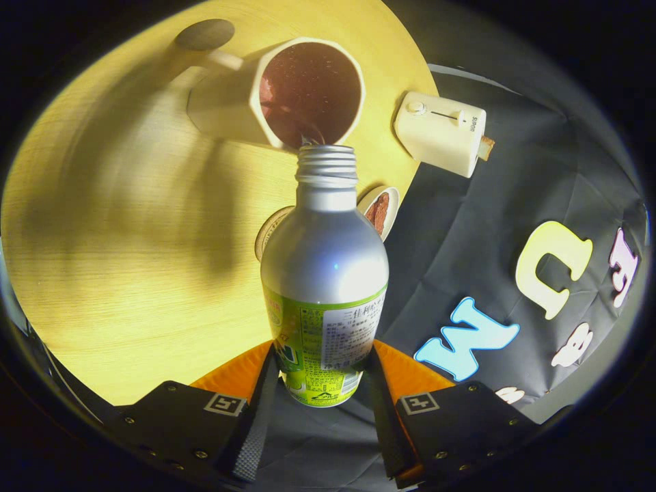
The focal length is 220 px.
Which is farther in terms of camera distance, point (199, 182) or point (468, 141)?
point (468, 141)

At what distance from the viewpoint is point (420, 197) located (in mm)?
671

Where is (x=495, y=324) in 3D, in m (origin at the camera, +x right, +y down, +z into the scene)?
(0.552, 0.285, 0.538)

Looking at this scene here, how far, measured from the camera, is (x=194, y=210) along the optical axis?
0.660 feet

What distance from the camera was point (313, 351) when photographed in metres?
0.096

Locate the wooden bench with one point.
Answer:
[119, 260]

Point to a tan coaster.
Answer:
(269, 229)

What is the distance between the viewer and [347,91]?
134 millimetres

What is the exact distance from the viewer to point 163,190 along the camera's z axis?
166mm

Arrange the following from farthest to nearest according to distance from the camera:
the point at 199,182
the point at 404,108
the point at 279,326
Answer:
1. the point at 404,108
2. the point at 199,182
3. the point at 279,326

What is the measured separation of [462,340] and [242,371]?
2.489 ft

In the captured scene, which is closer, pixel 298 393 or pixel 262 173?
pixel 298 393

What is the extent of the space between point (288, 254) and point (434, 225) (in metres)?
0.674

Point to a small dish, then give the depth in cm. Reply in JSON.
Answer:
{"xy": [380, 208], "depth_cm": 49.2}

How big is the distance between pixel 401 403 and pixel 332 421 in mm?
938

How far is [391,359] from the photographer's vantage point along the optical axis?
0.108m

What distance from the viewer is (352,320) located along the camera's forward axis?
0.090 meters

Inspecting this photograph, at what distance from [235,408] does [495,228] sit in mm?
761

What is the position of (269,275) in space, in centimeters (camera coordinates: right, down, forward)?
(-2.4, 1.4, 9.1)

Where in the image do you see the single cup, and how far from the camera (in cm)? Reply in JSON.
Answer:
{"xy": [290, 92], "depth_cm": 16.2}

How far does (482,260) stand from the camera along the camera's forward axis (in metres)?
0.578
